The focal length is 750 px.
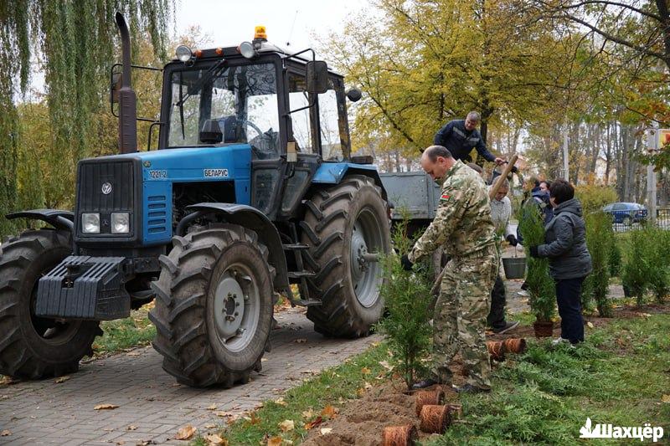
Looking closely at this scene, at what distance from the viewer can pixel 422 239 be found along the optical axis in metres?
6.00

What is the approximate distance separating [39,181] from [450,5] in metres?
12.0

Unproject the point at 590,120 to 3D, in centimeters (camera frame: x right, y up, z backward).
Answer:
(364, 146, -1074)

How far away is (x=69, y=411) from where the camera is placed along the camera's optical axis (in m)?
6.14

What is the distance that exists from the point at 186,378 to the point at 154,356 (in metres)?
2.10

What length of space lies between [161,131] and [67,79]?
3.31 metres

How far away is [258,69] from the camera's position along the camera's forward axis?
27.9ft

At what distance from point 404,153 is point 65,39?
14032mm

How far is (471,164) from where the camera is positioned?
29.3 ft

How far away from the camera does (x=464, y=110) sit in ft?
65.6

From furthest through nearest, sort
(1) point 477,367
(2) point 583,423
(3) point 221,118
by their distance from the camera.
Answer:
(3) point 221,118
(1) point 477,367
(2) point 583,423

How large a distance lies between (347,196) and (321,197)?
31 cm

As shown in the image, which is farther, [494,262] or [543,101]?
[543,101]

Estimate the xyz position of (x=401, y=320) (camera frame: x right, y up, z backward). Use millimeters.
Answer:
(540, -787, -6105)

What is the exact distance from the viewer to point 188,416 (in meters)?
5.84

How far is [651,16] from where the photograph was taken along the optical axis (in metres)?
8.91

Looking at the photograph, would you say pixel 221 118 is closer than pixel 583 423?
No

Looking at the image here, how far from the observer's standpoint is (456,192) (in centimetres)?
607

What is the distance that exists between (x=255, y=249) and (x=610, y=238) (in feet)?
20.1

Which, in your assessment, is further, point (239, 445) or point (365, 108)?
point (365, 108)

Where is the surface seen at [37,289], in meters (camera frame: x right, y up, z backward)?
(-2.78, -0.63, -7.04)

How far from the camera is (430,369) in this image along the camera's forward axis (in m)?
6.42

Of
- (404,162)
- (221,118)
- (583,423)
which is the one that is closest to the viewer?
(583,423)
